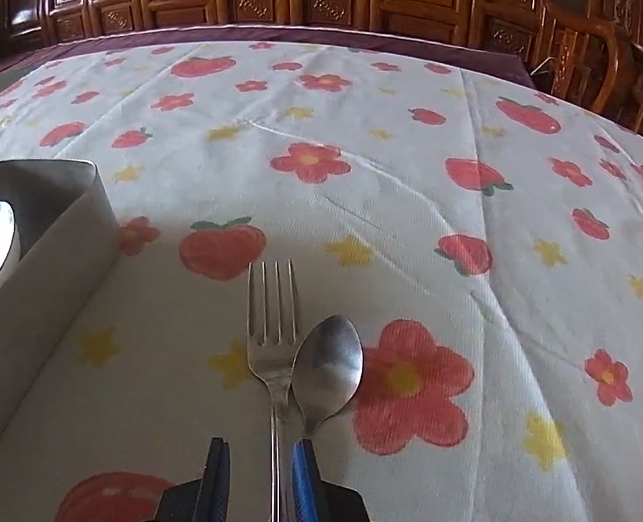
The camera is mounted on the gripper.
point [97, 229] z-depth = 8.1 in.
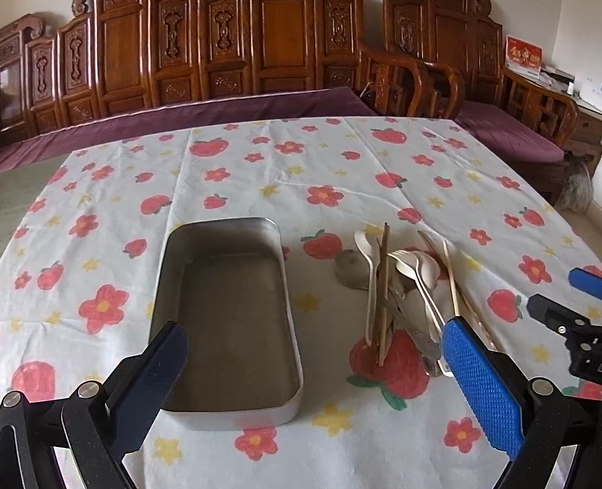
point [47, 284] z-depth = 13.0 in.
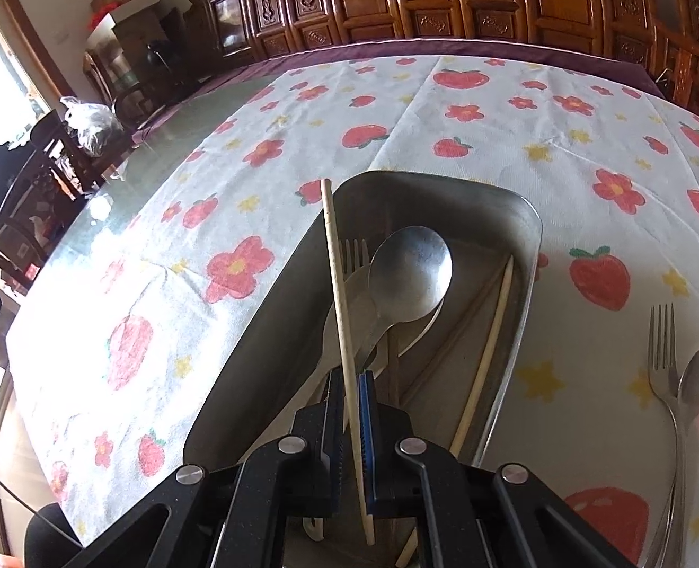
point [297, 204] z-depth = 11.4 in.
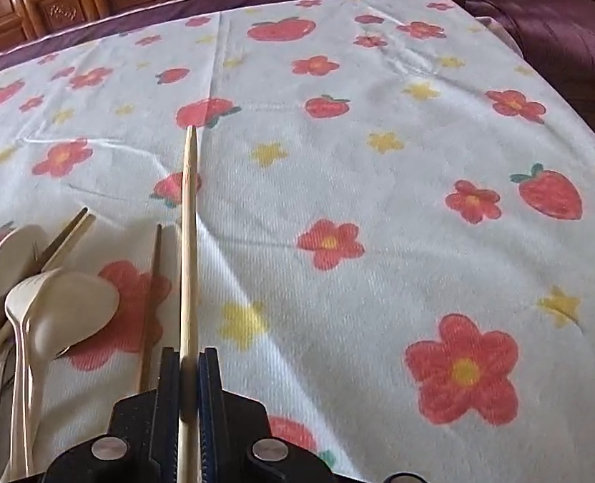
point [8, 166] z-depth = 13.2 in.
